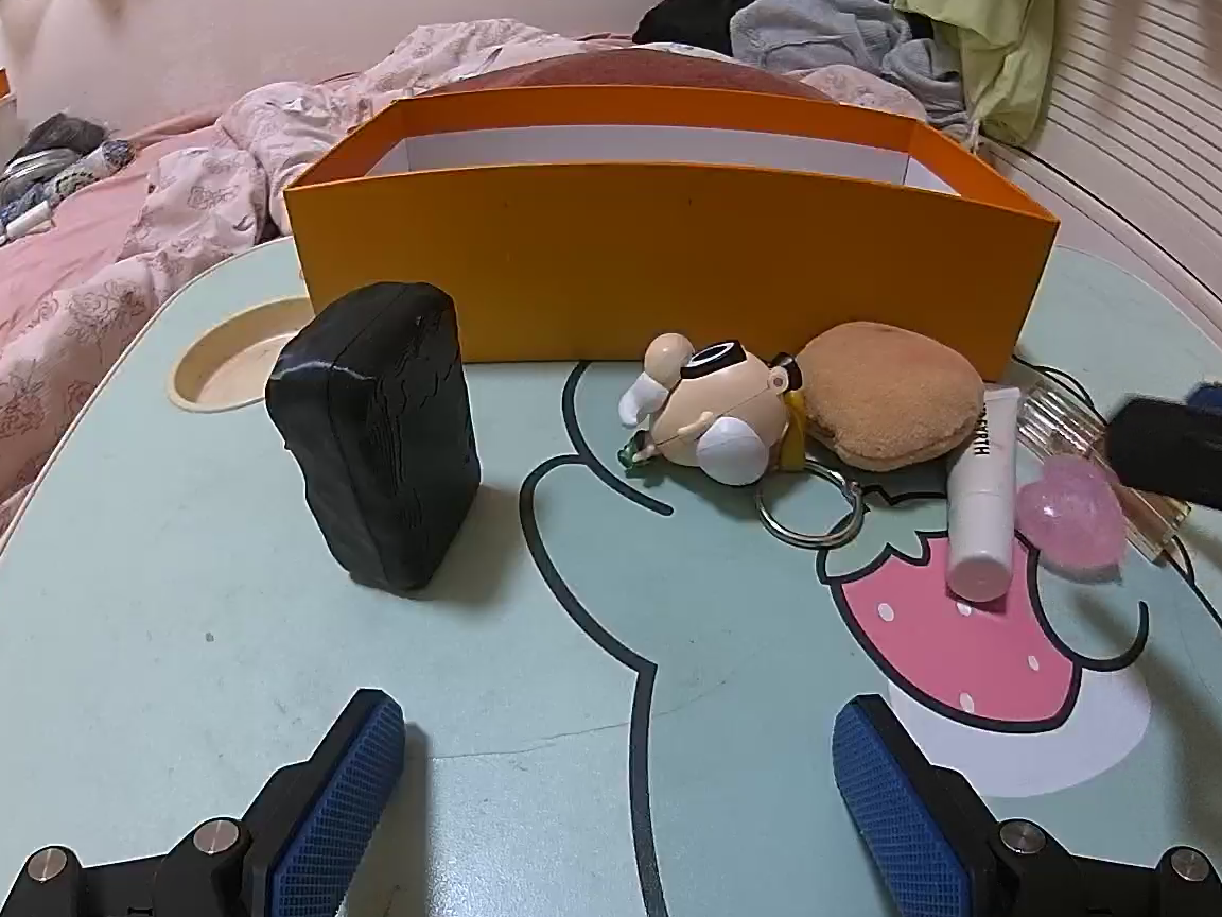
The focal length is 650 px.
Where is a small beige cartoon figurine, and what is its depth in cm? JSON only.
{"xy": [716, 405], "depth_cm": 14.5}
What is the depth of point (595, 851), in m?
0.104
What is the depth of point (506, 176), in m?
0.152
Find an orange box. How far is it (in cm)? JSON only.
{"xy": [587, 224], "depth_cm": 16.2}
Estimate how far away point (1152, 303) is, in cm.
28.6
